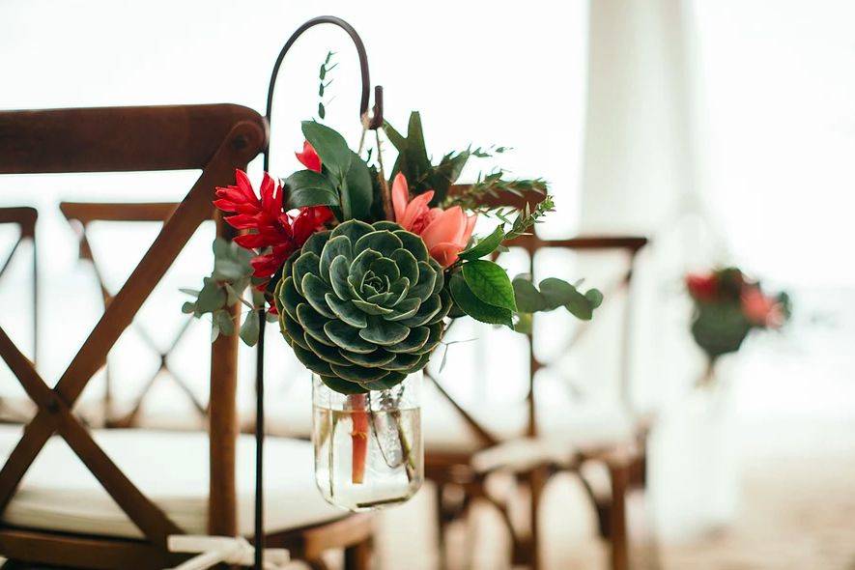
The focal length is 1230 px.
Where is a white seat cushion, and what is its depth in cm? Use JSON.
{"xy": [515, 423], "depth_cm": 195.6}
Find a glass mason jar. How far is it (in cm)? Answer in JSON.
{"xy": [368, 444], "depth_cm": 105.5}
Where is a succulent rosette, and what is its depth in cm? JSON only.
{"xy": [362, 304], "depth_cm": 94.3}
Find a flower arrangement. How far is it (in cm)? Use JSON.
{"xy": [372, 257], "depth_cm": 96.8}
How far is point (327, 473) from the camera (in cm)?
106.8
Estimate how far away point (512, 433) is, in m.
1.932
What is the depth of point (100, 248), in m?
1.841
